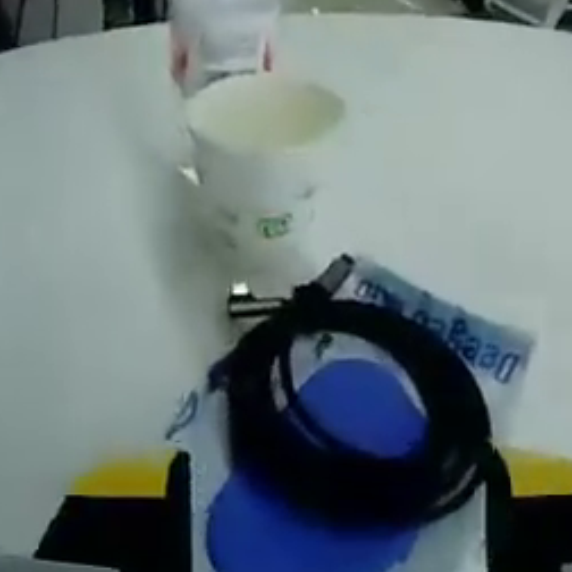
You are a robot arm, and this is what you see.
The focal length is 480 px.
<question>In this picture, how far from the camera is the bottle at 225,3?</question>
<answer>around 8.3 in</answer>
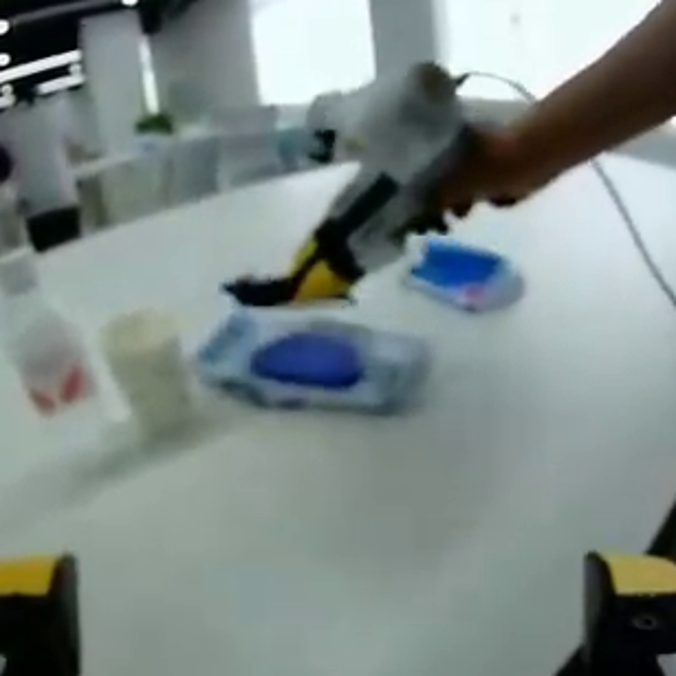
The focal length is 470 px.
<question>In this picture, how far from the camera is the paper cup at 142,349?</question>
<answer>around 12.9 in</answer>
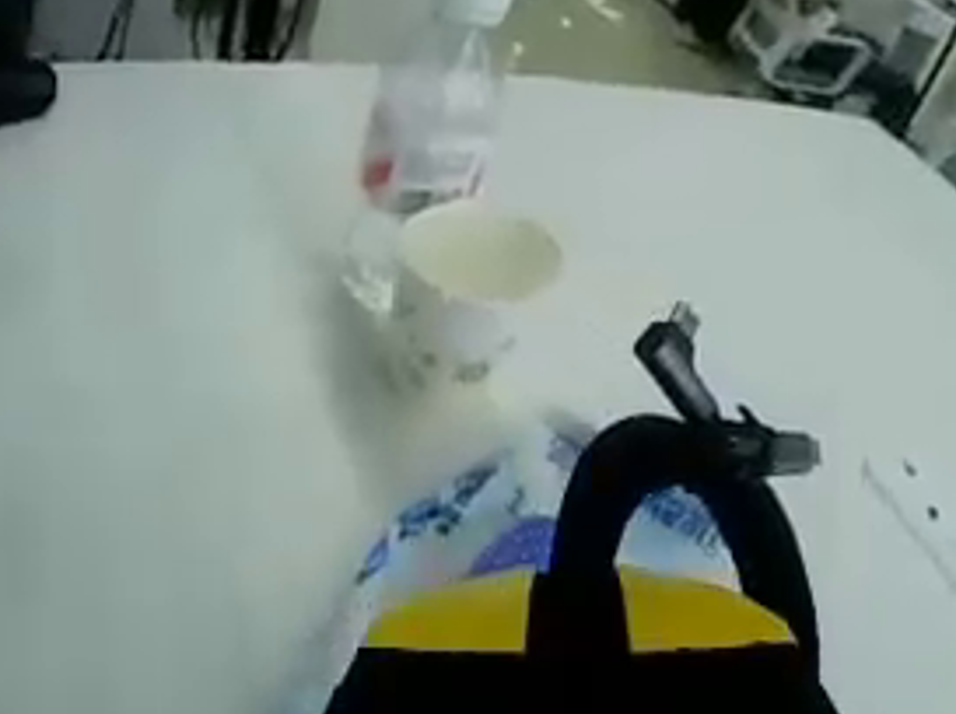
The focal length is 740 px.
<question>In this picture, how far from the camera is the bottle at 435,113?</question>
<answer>around 12.7 in</answer>
